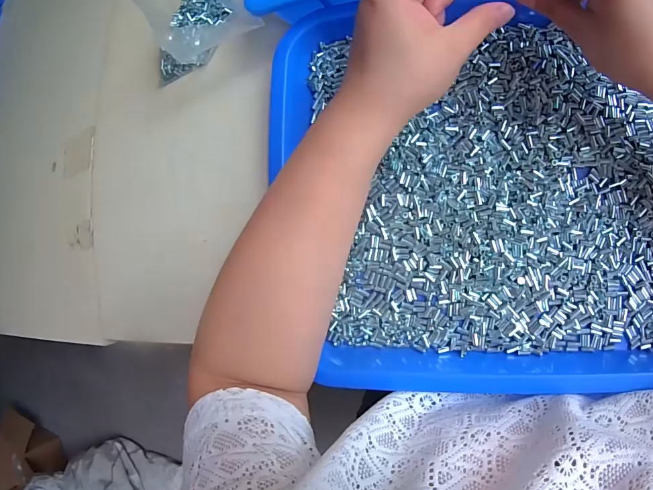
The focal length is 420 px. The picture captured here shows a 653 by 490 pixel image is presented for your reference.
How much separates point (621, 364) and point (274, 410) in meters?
0.253

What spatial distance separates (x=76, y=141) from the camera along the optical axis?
484 millimetres

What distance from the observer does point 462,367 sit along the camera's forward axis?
288 millimetres

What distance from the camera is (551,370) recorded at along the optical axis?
10.45 inches

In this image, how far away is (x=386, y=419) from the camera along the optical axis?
25.6 centimetres

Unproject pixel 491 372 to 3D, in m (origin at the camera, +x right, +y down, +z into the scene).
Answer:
(0.122, 0.095, 0.281)

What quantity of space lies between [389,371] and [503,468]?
12.6 centimetres

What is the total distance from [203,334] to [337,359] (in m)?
0.115

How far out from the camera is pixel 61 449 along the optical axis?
2272 millimetres

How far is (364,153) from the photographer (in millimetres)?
239

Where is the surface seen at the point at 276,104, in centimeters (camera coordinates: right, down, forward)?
(-4.3, -11.2, 31.6)

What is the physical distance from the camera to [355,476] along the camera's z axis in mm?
211

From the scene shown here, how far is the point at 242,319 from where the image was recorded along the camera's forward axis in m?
0.254

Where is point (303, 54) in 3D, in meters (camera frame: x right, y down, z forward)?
(-0.025, -0.157, 0.318)

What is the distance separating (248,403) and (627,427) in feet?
0.791

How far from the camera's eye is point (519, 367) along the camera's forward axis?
0.273 meters
